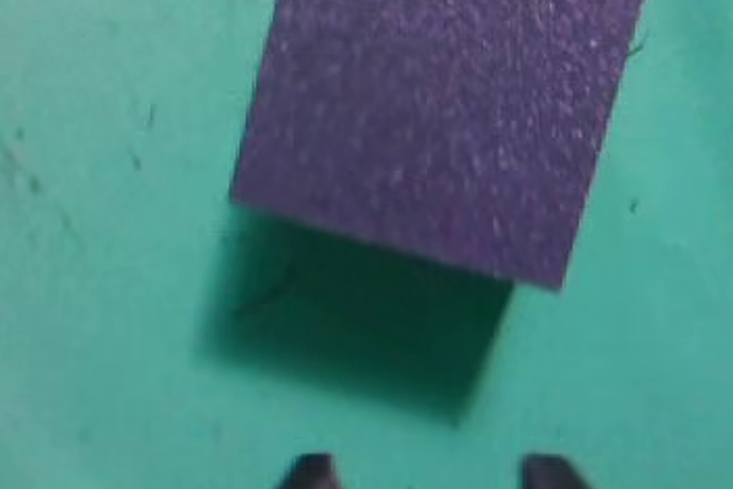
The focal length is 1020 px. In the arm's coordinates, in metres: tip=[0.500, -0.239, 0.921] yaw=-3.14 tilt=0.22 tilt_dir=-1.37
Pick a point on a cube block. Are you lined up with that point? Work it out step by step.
Cube block: pixel (444, 61)
Going straight down, the gripper lands at: (433, 257)
Offset right in the image ≈ 0.002 m
Offset up in the image ≈ 0.043 m
Image right, in the arm's axes = (cos(yaw), sin(yaw)) = (cos(-3.14), sin(-3.14)) = (-1.000, -0.002)
Image up, in the arm's axes = (-sin(yaw), cos(yaw)) = (0.002, -1.000)
Move = offset right × image right + offset up × image up = 0.002 × (-1.000, -0.002) + 0.043 × (0.002, -1.000) = (-0.002, -0.043) m
New position = tip + move = (0.500, -0.239) + (-0.002, -0.043) = (0.498, -0.282) m
Distance to move = √((-0.002)² + (-0.043)²) = 0.043 m
Lined up (within 0.02 m)? 0.043 ≥ 0.02, so no
